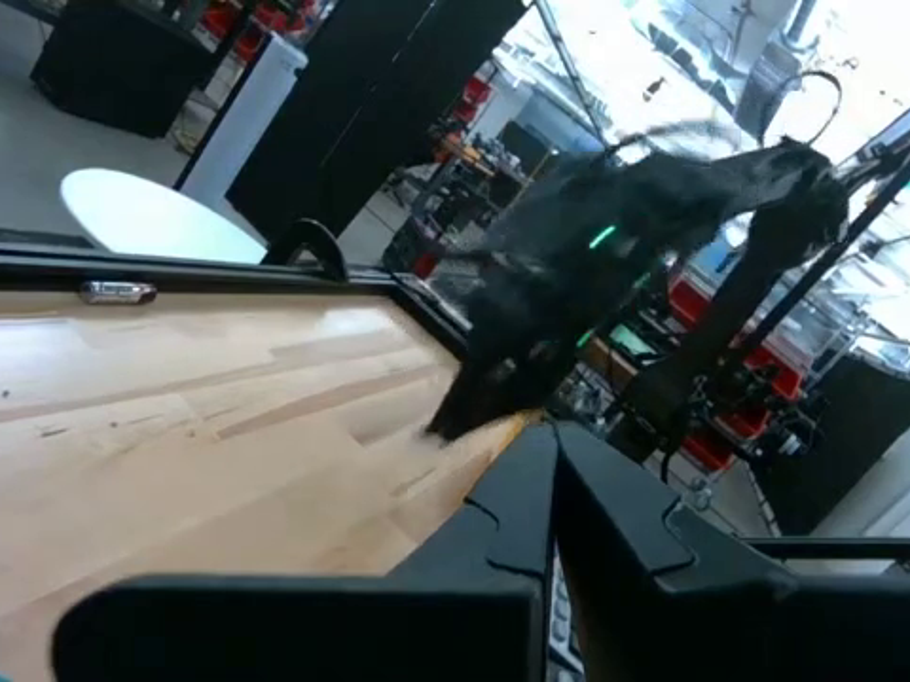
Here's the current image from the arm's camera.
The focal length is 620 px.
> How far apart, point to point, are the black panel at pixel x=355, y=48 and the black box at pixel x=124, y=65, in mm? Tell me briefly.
Roughly 1293 millimeters.
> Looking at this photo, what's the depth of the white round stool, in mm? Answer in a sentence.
I'd say 973 millimeters.
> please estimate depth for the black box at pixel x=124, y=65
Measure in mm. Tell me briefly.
Somewhere near 2945 millimeters.
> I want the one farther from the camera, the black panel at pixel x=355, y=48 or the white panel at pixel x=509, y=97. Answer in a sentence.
The white panel lies farther out.
